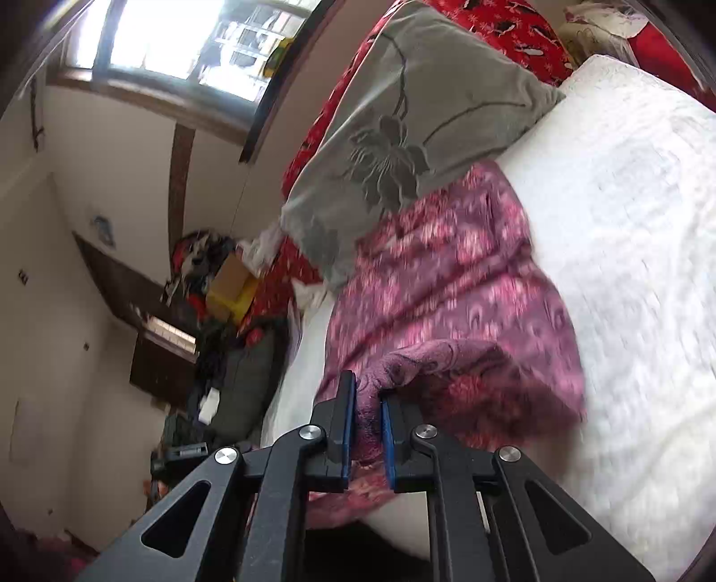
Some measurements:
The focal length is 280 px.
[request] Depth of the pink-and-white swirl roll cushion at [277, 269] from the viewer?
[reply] Not found
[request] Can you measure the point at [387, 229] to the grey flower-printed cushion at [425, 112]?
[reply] Around 0.213 m
